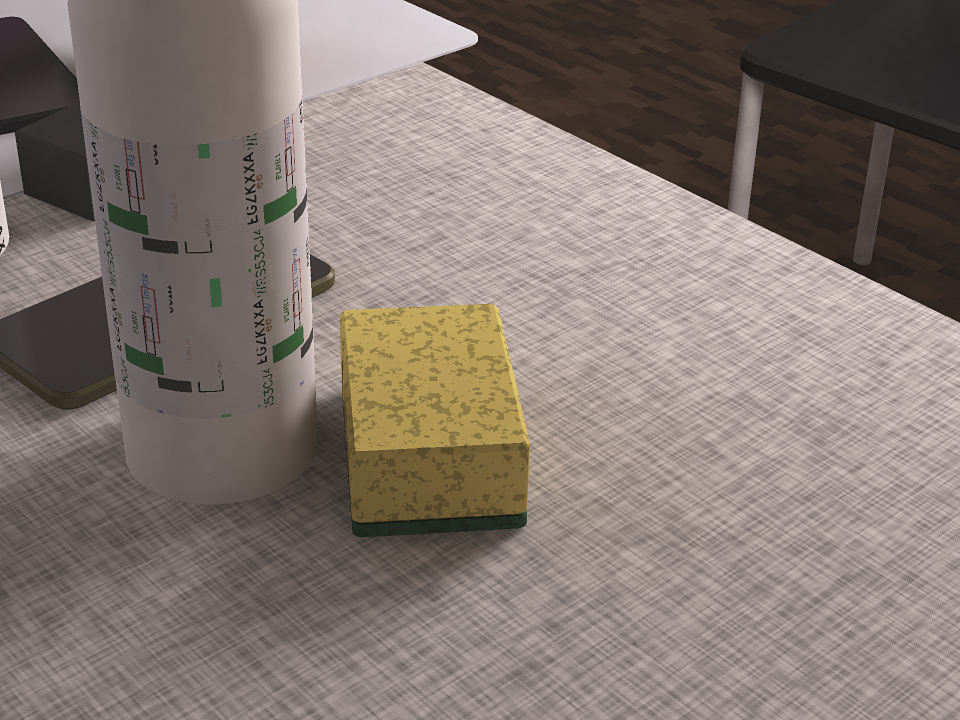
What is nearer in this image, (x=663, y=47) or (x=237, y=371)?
(x=237, y=371)

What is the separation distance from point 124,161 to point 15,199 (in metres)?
0.30

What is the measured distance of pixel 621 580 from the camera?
581 millimetres

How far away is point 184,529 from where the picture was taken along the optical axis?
0.60 m

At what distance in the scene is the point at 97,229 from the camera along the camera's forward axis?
22.58 inches

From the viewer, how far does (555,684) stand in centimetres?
53.7

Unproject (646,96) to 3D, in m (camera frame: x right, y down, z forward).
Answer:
(0.313, -0.495, 3.043)

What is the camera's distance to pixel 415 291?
74.6cm

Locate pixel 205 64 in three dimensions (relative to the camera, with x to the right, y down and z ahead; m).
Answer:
(-0.088, -0.094, 0.517)

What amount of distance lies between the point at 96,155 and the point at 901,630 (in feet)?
1.05

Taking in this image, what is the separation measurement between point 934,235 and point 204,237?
87.62 inches

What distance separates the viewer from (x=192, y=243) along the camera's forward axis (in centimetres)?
55.1

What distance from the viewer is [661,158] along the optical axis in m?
2.83

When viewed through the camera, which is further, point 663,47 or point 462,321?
point 663,47

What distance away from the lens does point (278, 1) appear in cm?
52.9

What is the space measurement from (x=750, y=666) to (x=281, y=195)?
22.7 cm

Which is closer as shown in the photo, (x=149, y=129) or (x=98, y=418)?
(x=149, y=129)

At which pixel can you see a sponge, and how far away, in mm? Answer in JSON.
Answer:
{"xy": [432, 421], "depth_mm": 594}
